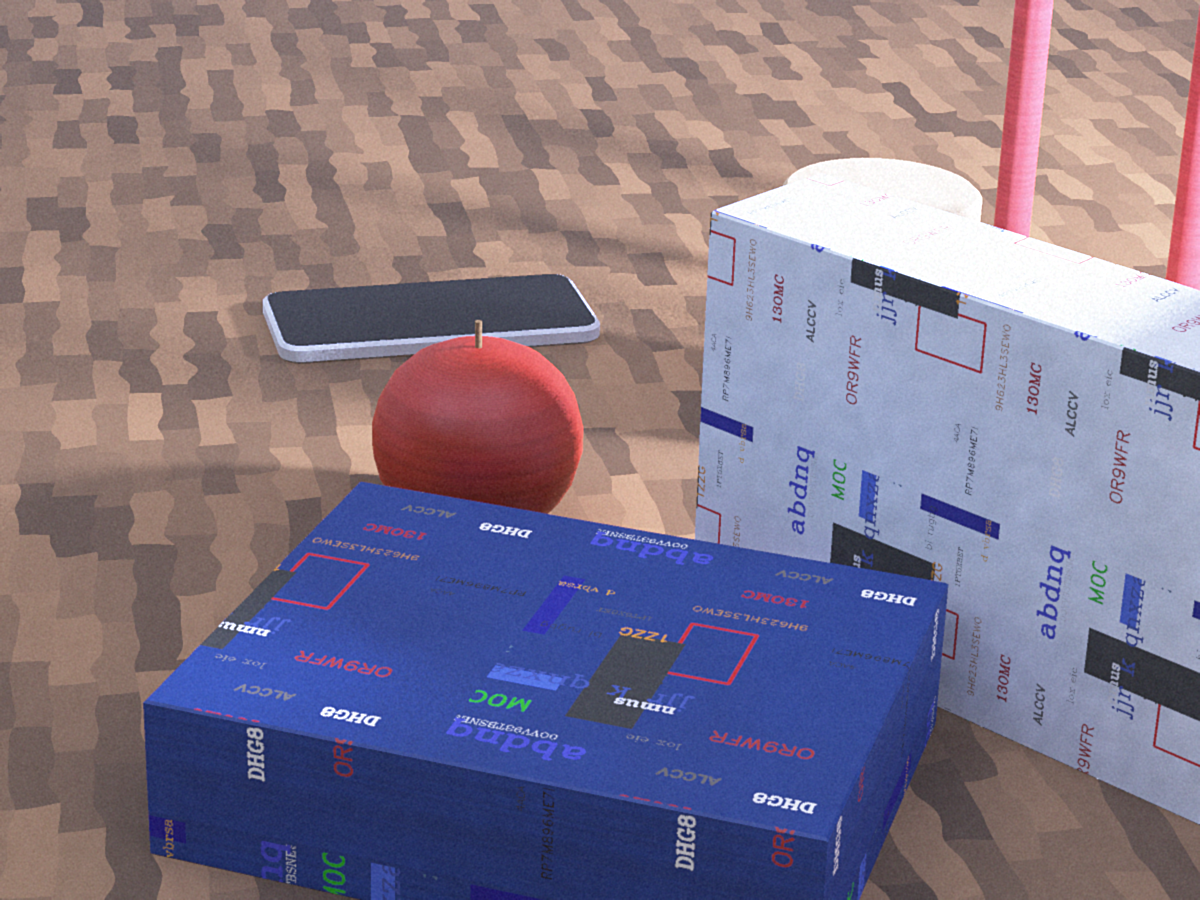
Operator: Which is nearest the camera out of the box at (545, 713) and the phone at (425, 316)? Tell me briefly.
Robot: Should be the box.
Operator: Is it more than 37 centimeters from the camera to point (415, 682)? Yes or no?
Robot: Yes.
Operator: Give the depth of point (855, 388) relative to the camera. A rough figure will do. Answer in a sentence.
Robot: I'd estimate 88 centimeters.
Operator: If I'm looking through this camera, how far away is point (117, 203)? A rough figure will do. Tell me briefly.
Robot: Looks like 133 centimeters.
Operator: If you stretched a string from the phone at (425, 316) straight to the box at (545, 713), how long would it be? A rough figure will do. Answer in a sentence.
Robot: My estimate is 43 centimeters.
